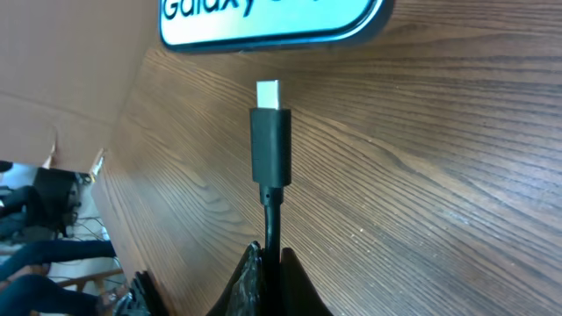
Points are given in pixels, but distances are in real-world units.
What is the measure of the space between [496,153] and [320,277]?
192mm

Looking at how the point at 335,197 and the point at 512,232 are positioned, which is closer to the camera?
the point at 512,232

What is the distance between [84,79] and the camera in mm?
684

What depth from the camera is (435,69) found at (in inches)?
10.27

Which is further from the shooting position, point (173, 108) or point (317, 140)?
point (173, 108)

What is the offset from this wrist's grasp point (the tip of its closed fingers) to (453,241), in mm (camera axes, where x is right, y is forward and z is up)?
(139, 128, -32)

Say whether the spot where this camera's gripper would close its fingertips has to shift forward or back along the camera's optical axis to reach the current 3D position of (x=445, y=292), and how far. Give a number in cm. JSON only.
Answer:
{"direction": "forward", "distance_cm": 12.4}

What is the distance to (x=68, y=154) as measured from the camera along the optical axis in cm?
72.1

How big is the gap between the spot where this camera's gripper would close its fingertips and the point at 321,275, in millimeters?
217

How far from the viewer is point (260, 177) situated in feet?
0.284

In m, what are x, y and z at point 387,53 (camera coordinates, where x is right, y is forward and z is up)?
(0.114, 0.295, 0.108)

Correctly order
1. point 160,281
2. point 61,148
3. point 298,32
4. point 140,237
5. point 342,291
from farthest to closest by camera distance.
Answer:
point 61,148 > point 140,237 > point 160,281 > point 342,291 > point 298,32

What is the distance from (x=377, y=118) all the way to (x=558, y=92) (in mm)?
132

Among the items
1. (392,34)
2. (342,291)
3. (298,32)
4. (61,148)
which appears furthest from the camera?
(61,148)

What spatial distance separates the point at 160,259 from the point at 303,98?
0.367 meters

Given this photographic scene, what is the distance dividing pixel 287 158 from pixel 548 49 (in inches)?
9.85

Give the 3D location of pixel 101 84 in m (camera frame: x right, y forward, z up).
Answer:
(-0.445, 0.711, 0.182)

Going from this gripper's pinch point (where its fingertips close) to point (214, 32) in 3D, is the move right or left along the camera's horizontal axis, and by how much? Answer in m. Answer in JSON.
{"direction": "left", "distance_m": 0.018}

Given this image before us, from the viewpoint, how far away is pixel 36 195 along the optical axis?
128.54 inches

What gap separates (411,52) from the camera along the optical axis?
27.9 centimetres

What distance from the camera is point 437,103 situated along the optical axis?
25.3 centimetres

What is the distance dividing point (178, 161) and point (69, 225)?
3.869 metres

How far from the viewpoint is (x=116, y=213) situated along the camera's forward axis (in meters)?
0.643

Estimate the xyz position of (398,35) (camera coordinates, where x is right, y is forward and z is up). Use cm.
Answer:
(12.4, 29.2, 12.5)

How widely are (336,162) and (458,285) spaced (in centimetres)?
14.9

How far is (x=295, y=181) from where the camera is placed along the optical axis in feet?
1.102

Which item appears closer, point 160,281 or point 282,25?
point 282,25
